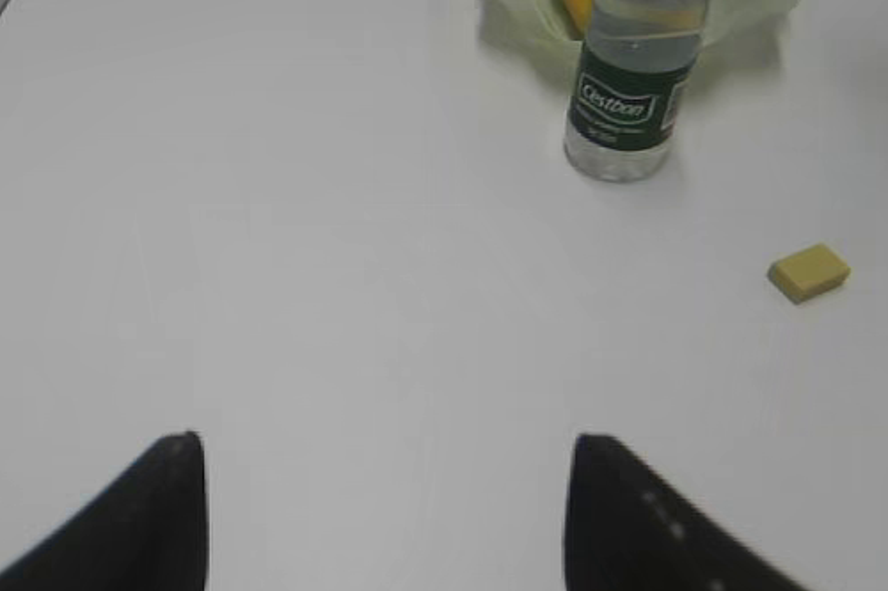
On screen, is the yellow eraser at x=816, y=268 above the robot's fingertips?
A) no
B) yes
B
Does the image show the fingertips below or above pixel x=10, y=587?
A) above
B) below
A
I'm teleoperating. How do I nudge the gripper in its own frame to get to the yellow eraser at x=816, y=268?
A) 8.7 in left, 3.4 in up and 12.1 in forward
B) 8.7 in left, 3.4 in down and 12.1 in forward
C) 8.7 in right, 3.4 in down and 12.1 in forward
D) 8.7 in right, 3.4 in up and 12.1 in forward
C
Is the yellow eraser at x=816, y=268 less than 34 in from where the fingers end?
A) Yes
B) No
A
